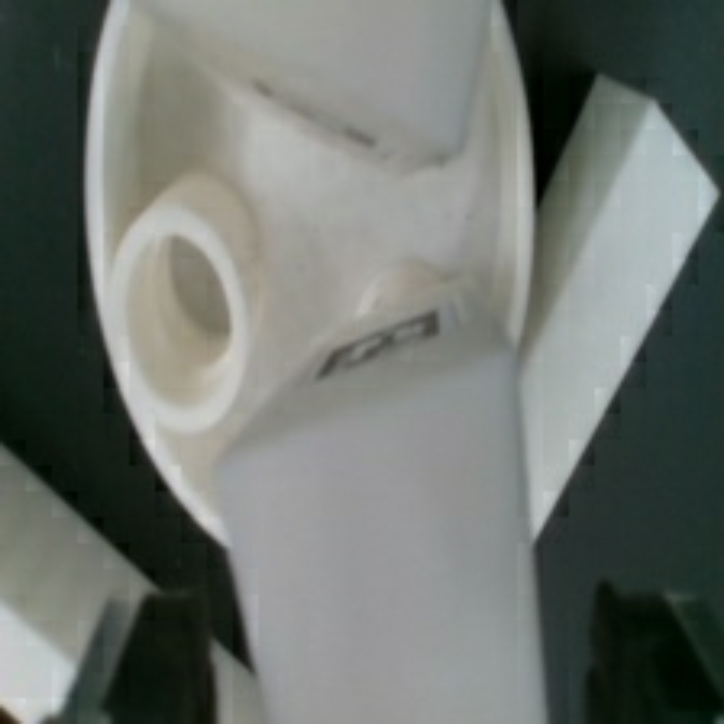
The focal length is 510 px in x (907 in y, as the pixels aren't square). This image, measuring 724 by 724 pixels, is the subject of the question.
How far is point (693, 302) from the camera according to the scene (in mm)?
150

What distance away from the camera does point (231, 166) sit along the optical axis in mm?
138

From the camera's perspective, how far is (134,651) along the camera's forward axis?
7.3cm

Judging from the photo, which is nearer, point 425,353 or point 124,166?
point 425,353

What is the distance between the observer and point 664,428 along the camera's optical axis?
0.521 ft

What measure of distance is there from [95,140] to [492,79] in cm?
8.8

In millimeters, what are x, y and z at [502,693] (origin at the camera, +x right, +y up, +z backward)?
(17, -24, -64)

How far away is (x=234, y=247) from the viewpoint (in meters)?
0.123

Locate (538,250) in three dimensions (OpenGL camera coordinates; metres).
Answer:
(0.045, 0.016, -0.134)

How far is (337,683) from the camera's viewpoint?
0.211 feet

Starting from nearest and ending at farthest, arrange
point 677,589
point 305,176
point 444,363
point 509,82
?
point 444,363 → point 509,82 → point 305,176 → point 677,589

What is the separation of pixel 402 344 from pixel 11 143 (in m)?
0.127

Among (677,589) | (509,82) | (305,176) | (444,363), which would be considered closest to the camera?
(444,363)

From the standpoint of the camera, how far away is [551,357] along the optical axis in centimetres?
12.1

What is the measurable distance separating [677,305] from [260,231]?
0.121 meters

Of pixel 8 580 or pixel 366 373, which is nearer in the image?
pixel 366 373

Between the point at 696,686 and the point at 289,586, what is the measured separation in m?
0.055

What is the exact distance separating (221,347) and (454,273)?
6.4 centimetres

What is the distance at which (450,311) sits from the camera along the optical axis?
3.52 inches

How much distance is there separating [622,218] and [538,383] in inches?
1.08

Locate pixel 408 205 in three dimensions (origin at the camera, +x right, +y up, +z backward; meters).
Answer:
(0.011, 0.023, -0.138)

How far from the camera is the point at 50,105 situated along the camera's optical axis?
141 millimetres

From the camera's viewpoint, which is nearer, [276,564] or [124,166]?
[276,564]
